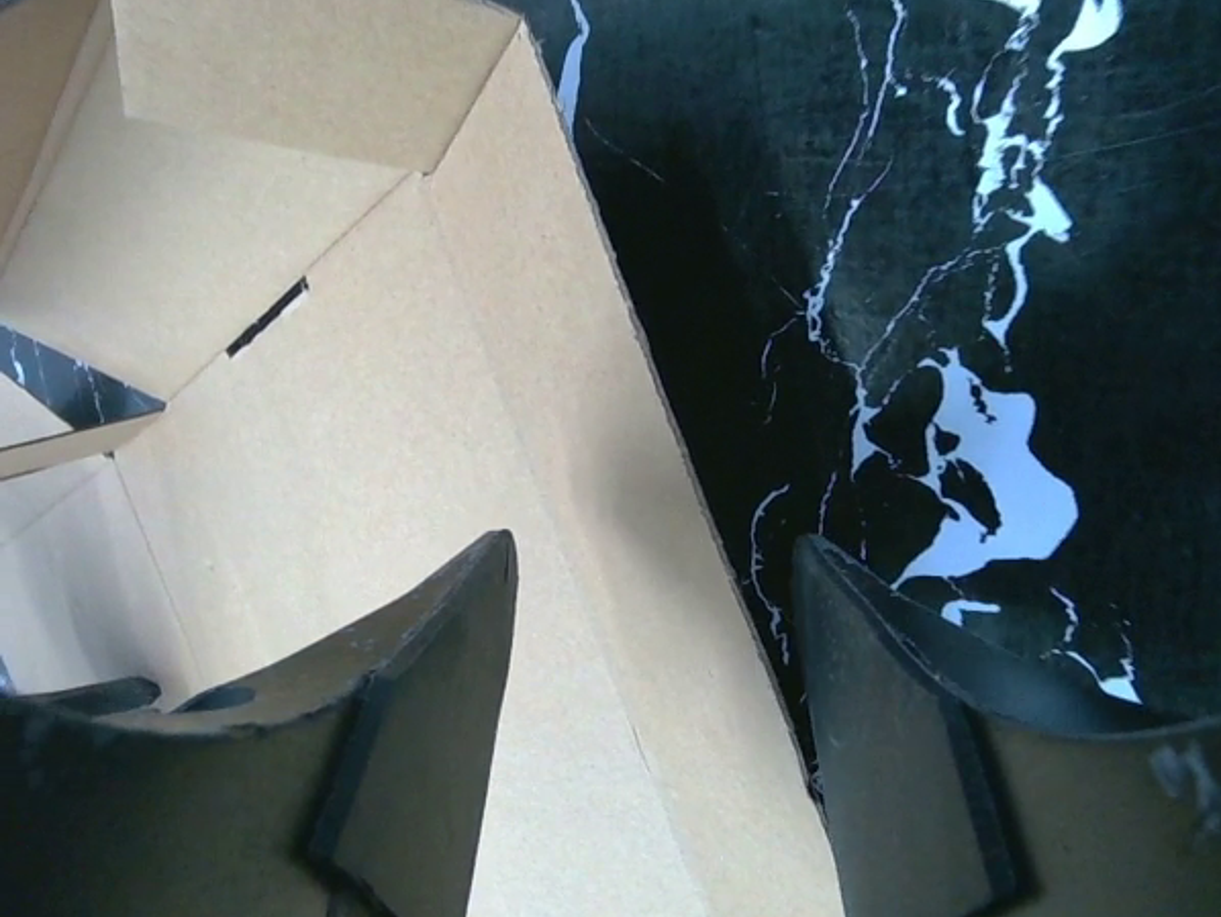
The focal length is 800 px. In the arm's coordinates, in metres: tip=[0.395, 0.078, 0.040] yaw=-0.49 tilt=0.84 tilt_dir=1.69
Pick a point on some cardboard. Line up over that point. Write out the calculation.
Cardboard: at (297, 207)
Spot straight below the gripper: (727, 510)
Offset right in the picture ~ -0.108 m
Offset up in the picture ~ 0.067 m
Picture right, in the arm's axes = (cos(yaw), sin(yaw)) = (cos(-0.49), sin(-0.49)) = (0.882, -0.471)
Picture up, in the arm's axes = (-sin(yaw), cos(yaw)) = (0.471, 0.882)
Move = offset right * picture right + offset up * picture up = -0.108 * (0.882, -0.471) + 0.067 * (0.471, 0.882) = (-0.064, 0.110) m
New position = tip + move = (0.395, 0.078) + (-0.064, 0.110) = (0.331, 0.188) m
Distance to move = sqrt((-0.064)**2 + 0.110**2) = 0.127 m
Lined up before moving (within 0.02 m)? 0.127 >= 0.02, so no
